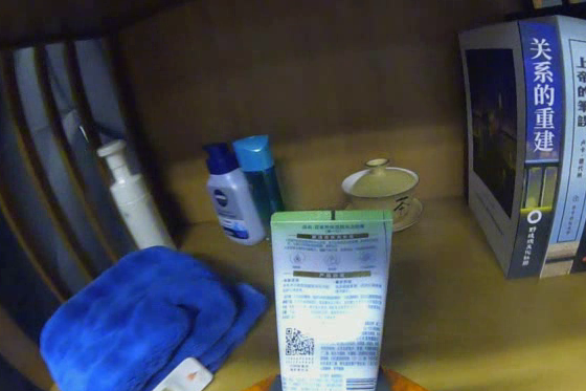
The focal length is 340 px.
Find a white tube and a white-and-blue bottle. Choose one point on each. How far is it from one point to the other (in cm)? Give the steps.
White tube: pixel (331, 243), depth ≈ 11.3 cm
White-and-blue bottle: pixel (228, 186), depth ≈ 36.2 cm
Offset across the image ≈ 13.0 cm
Depth offset = 36.2 − 11.3 = 24.9 cm
Distance = √(offset across the image² + depth offset²) = √(13.0² + 24.9²) = 28.1 cm
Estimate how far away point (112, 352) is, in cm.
18.8
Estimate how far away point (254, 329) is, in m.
0.276
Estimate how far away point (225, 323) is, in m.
0.231
